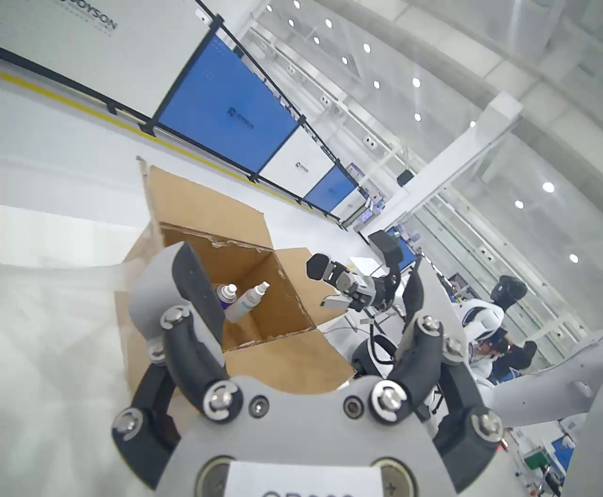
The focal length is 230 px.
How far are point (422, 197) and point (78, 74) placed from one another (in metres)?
5.518

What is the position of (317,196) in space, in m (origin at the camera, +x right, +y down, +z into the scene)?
(0.214, -1.086, 4.618)

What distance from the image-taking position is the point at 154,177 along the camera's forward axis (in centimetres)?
38.1

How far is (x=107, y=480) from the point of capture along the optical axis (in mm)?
235

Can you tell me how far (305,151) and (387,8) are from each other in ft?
14.030

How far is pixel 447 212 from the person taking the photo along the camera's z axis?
648.9 cm

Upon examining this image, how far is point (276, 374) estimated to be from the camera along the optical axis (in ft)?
1.059

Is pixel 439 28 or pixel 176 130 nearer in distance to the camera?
pixel 176 130

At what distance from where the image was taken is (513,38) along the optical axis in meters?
3.190

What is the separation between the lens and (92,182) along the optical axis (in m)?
1.250

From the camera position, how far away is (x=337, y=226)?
581.1 centimetres

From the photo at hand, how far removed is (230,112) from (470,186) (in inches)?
264.91

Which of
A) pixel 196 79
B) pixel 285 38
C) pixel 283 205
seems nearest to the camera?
pixel 196 79

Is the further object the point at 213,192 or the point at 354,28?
the point at 354,28

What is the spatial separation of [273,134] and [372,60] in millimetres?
5049

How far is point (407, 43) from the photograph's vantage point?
4761 millimetres

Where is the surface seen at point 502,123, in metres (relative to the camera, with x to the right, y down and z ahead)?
(3.467, -2.248, 3.723)
